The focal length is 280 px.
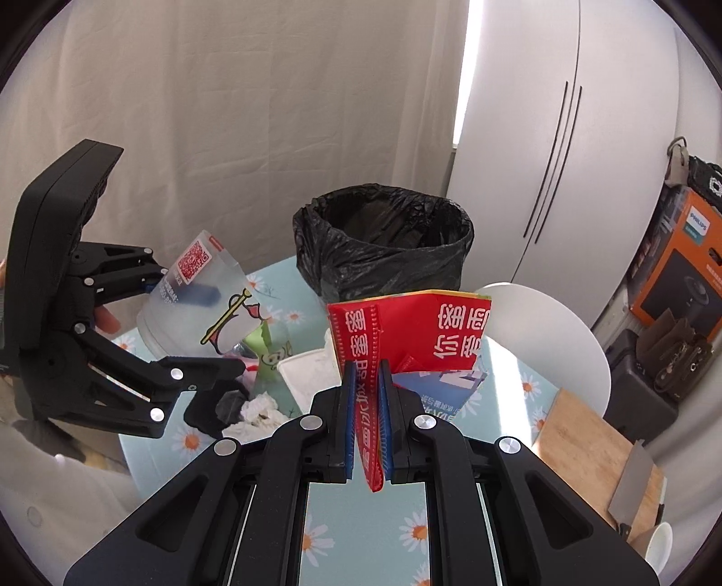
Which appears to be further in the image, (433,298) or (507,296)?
(507,296)

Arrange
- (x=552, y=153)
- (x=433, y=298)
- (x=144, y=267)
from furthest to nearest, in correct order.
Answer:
(x=552, y=153)
(x=144, y=267)
(x=433, y=298)

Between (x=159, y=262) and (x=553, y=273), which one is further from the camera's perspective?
(x=553, y=273)

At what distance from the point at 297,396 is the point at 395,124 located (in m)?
0.941

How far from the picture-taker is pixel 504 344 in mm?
501

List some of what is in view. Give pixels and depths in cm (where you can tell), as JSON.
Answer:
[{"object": "white paper tub", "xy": [308, 375], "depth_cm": 30.7}, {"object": "knife", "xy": [632, 479]}, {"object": "black bag", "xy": [384, 239]}, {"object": "red printed wrapper", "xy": [421, 329], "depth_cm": 13.2}, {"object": "light blue daisy cloth", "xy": [361, 518], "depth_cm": 23.3}, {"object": "wooden board", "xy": [583, 447]}]

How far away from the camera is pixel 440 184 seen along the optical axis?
1.306m

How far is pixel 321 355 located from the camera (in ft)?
1.045

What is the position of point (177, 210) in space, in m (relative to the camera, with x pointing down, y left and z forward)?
(-0.199, 0.433, 0.536)

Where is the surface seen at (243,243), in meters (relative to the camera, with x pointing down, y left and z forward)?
(-0.141, 0.330, 0.731)

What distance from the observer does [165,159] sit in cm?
44.9

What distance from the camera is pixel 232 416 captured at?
0.274 m

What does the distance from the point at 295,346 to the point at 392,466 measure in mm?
375

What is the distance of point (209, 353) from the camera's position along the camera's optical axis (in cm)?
13.7

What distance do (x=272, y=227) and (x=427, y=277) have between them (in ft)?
1.908

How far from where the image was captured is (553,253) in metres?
1.052

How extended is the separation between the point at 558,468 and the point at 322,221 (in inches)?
18.53

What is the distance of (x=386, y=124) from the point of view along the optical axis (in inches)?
33.10
